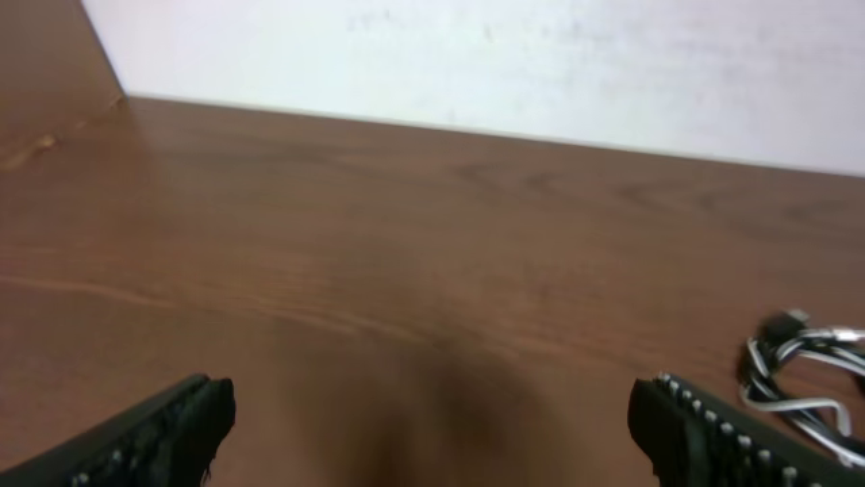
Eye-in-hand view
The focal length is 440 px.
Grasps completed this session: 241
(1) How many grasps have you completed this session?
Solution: I have completed 241 grasps this session.
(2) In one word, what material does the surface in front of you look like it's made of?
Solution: Wood
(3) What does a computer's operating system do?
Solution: It manages the computer's hardware and lets other programs run on it.
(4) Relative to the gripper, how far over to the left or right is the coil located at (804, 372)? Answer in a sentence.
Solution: The lateral offset of the coil located at (804, 372) from the gripper fingertips is 308 millimeters right.
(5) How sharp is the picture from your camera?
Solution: Somewhat blurry and soft
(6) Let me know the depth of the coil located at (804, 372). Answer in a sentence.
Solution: Measured from the camera, the coil located at (804, 372) is 362 millimeters away.
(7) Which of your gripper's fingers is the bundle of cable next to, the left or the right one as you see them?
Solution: The bundle of cable is next to the right finger.
